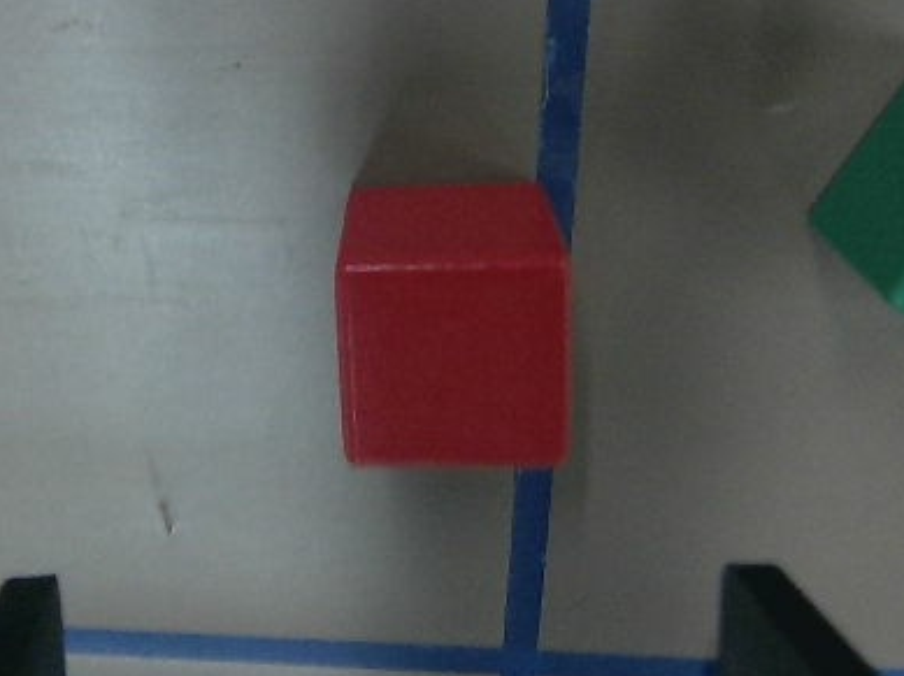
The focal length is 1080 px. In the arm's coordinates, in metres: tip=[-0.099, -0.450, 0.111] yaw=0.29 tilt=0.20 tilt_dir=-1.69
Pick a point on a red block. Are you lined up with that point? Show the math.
Red block: pixel (456, 272)
Where the gripper would land: (385, 383)
Offset right in the picture ≈ 0.015 m
Offset up in the picture ≈ 0.025 m
Picture right, in the arm's axes = (cos(yaw), sin(yaw)) = (cos(0.29), sin(0.29)) = (0.958, 0.286)
Picture up, in the arm's axes = (-sin(yaw), cos(yaw)) = (-0.286, 0.958)
Move = offset right × picture right + offset up × picture up = 0.015 × (0.958, 0.286) + 0.025 × (-0.286, 0.958) = (0.007, 0.028) m
Goal = tip + move = (-0.099, -0.450) + (0.007, 0.028) = (-0.092, -0.422) m
Length of the move = √(0.007² + 0.028²) = 0.029 m
Lined up (within 0.02 m)? 0.029 ≥ 0.02, so no
